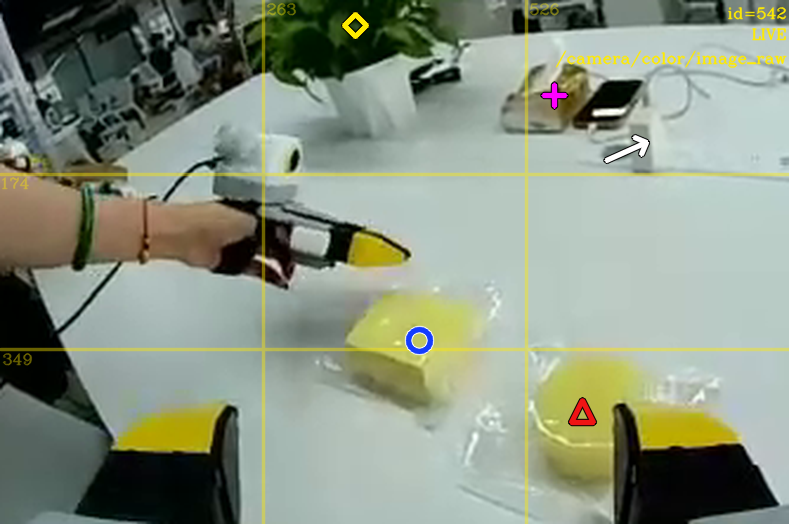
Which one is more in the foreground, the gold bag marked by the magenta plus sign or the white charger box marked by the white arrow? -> Should be the white charger box.
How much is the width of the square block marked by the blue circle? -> I'd estimate 10.6 centimeters.
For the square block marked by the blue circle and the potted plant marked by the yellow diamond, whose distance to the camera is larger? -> The potted plant is further away.
